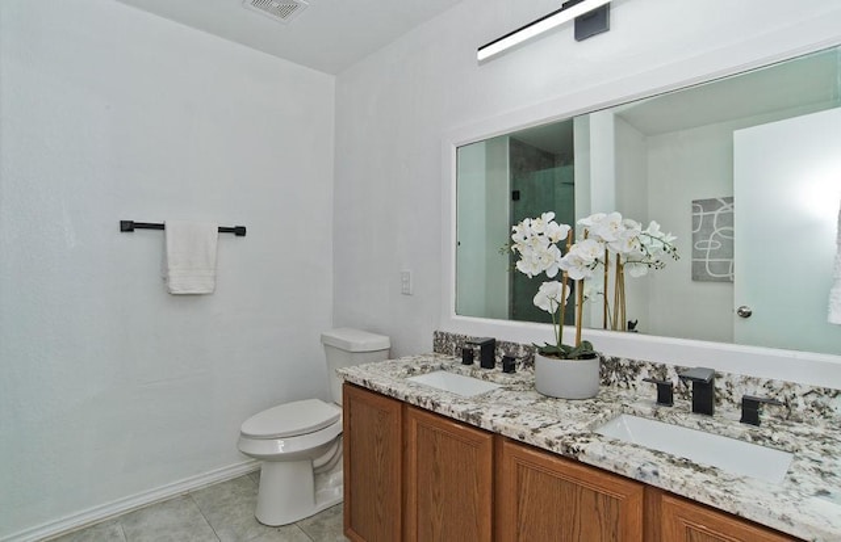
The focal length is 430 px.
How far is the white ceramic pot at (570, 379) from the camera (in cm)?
125.9
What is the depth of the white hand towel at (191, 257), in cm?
213.7
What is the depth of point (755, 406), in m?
1.047
